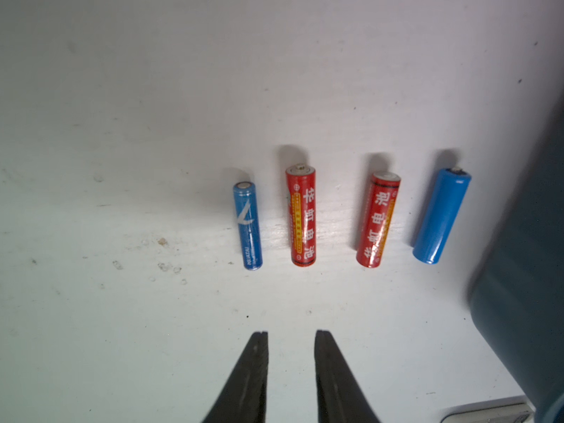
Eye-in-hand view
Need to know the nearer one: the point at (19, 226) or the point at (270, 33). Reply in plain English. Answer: In the depth comparison of the point at (19, 226) and the point at (270, 33), the closer one is the point at (270, 33).
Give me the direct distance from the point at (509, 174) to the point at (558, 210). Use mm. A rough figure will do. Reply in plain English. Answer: The distance separating the point at (509, 174) and the point at (558, 210) is roughly 27 mm.
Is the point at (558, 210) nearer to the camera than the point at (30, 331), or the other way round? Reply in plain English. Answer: Comparing the point at (30, 331) with the point at (558, 210), the nearer to the camera is the point at (558, 210).
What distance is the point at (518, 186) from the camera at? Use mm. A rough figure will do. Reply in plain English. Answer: From the viewpoint of this photo, the point at (518, 186) is 124 mm away.
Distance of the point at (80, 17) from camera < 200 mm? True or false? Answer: true
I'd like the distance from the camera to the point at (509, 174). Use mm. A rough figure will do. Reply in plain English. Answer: The distance from the camera to the point at (509, 174) is 120 mm.
